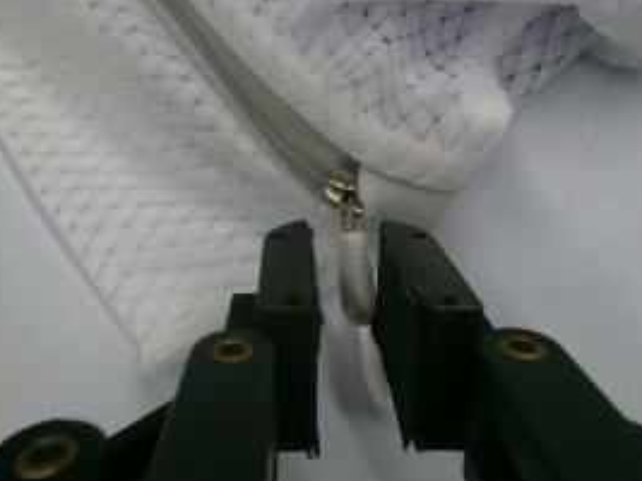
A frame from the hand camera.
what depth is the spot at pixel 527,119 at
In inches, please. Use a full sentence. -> The spot at pixel 527,119 lies at roughly 6.0 inches from the camera.
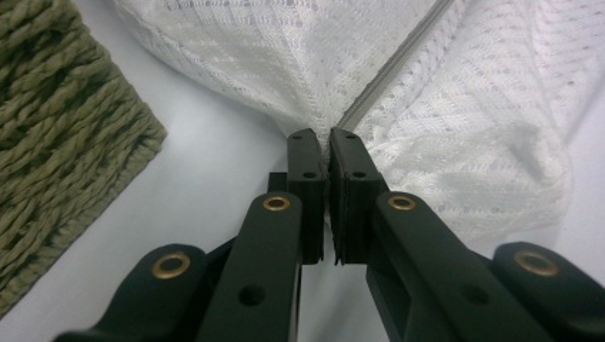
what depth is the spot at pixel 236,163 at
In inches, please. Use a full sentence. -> The spot at pixel 236,163 lies at roughly 4.6 inches from the camera.
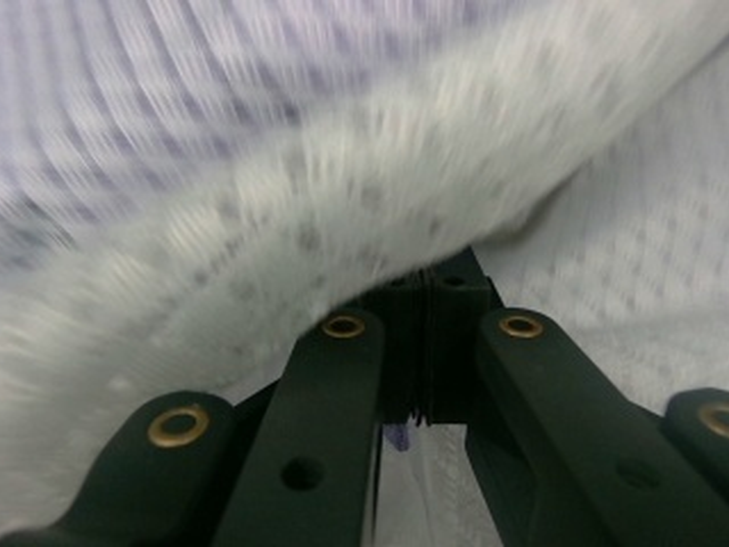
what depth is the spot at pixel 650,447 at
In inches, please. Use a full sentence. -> The spot at pixel 650,447 lies at roughly 2.0 inches from the camera.
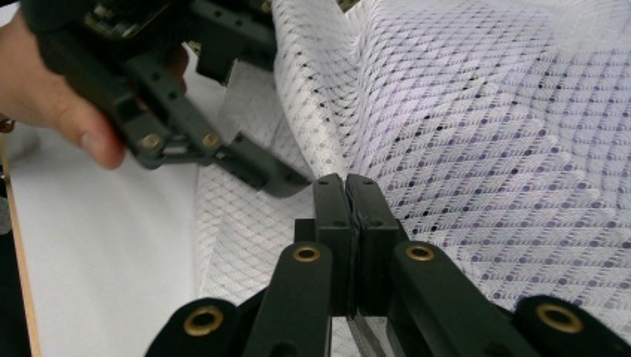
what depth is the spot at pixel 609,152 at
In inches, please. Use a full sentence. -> The spot at pixel 609,152 lies at roughly 5.3 inches from the camera.
